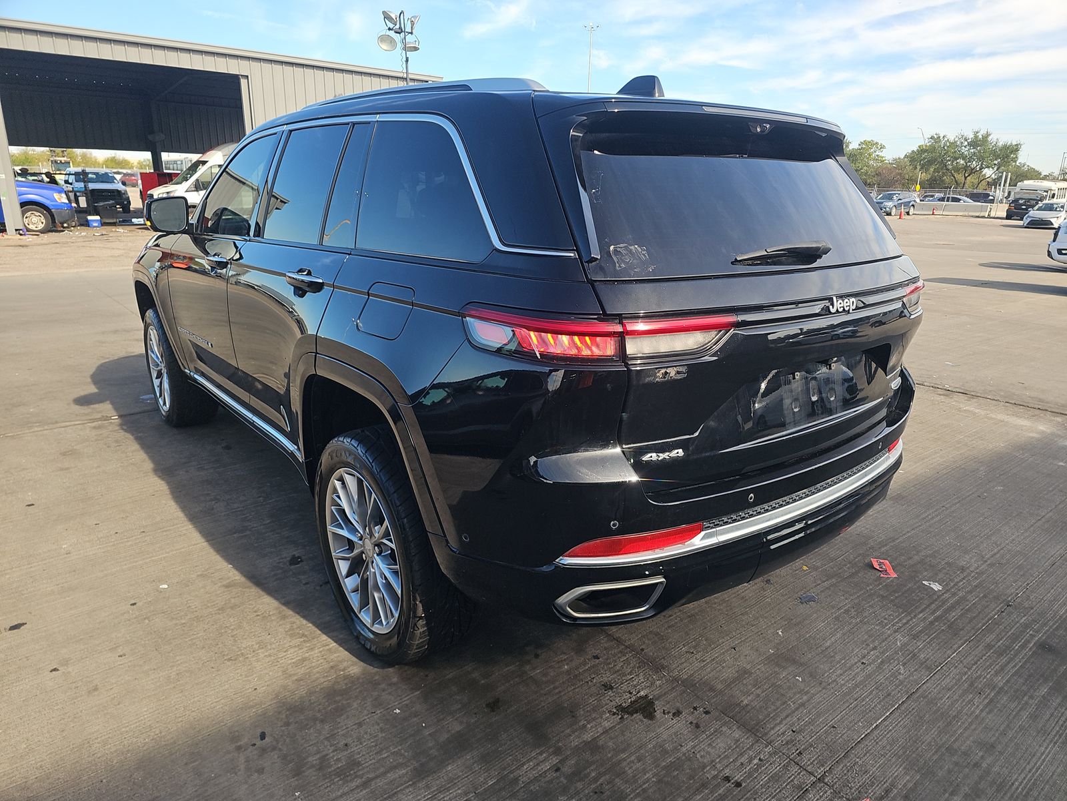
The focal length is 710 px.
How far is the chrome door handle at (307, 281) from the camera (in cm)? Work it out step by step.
Edges: (287, 272), (321, 291)
True size ~ 12.3 cm
Size in pixels = sqrt((321 - 287)**2 + (291 - 272)**2) = 39 px
Distance = focal length * true size / size in pixels = 710 * 12.3 / 39 = 223.9 cm
